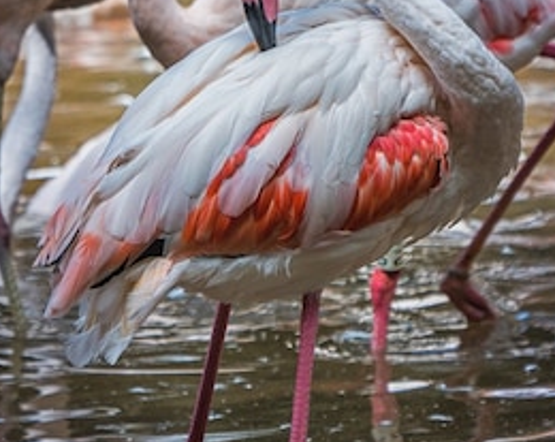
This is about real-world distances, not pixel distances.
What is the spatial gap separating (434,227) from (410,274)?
8.83ft

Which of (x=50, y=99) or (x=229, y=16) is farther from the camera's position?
(x=50, y=99)

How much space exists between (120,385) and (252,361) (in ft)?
1.17

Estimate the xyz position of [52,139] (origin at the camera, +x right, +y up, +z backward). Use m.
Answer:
(-0.59, 0.21, -12.56)

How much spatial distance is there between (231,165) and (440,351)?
2143 millimetres

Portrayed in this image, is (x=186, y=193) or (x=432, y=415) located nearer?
(x=186, y=193)

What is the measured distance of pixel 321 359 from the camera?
8.94 metres

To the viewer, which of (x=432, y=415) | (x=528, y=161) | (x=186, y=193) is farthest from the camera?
(x=528, y=161)

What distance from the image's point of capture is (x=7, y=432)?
322 inches

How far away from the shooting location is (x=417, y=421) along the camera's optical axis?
8.13 metres

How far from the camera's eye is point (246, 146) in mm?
6931

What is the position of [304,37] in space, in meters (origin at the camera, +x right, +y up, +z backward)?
(0.04, 0.28, -7.25)

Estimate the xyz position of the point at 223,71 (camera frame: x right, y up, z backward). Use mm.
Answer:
(-84, 229, -7357)

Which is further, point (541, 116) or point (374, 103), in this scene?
point (541, 116)

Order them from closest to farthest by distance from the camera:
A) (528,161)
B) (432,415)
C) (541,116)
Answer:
1. (432,415)
2. (528,161)
3. (541,116)

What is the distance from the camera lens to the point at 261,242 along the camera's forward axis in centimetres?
692

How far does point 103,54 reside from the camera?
48.0 ft

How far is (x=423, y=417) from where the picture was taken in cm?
817

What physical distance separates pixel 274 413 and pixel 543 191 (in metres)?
2.94

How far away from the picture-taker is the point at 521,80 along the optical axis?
13.3m

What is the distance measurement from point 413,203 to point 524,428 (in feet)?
2.99

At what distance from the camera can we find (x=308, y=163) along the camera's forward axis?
6.92 m

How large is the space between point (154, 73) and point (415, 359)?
505 centimetres
